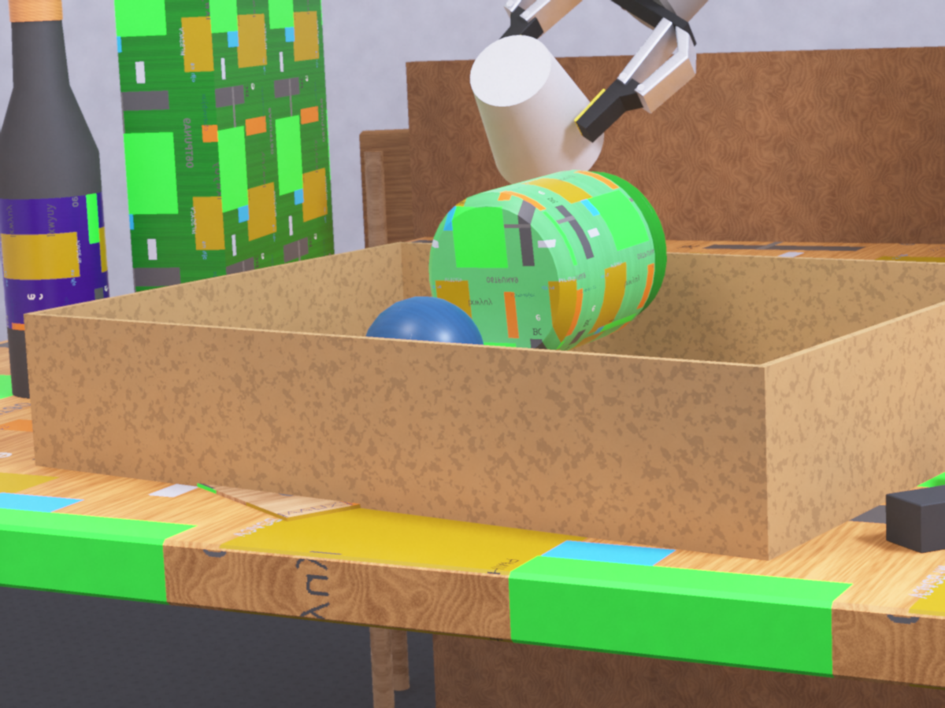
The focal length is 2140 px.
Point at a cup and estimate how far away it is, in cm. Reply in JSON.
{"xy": [530, 111], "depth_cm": 126.7}
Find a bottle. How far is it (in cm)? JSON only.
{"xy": [46, 185], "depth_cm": 120.4}
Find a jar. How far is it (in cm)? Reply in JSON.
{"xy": [550, 259], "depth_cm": 102.0}
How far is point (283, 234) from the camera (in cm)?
134.2
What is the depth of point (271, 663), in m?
3.416
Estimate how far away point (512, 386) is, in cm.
87.0
